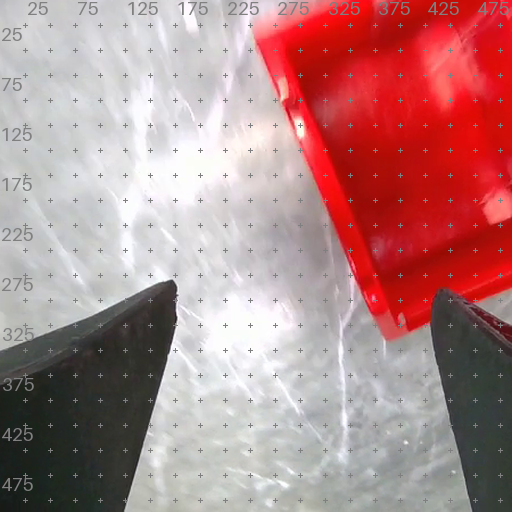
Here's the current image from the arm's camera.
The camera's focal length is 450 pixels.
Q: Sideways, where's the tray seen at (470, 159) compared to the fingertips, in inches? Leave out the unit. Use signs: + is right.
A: 3.9
